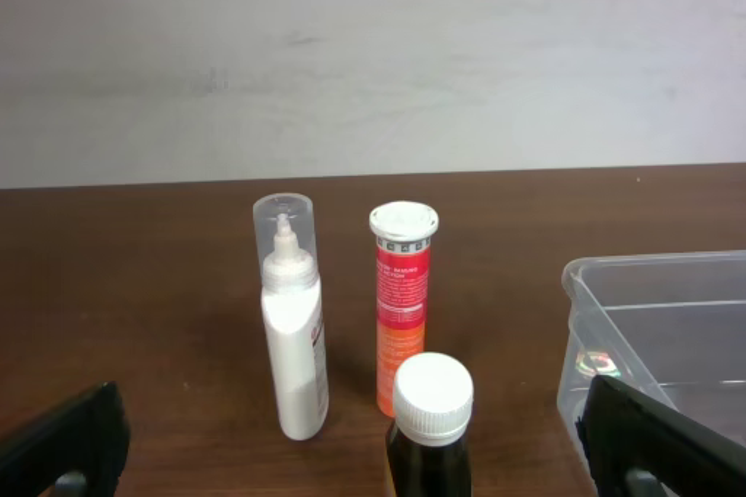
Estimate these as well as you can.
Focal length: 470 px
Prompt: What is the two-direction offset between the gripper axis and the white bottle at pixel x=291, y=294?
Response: Left 0.034 m and down 0.061 m.

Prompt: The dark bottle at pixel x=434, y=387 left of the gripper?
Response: No.

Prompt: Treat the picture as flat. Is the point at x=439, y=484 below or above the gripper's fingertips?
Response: Below.

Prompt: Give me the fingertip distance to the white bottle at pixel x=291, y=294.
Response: 0.152 m.

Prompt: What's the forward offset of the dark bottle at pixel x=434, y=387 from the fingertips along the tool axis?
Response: 0.062 m.

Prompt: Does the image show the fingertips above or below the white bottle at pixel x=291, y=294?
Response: Below.

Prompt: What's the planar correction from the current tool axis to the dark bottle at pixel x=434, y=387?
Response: Right 0.029 m and down 0.055 m.

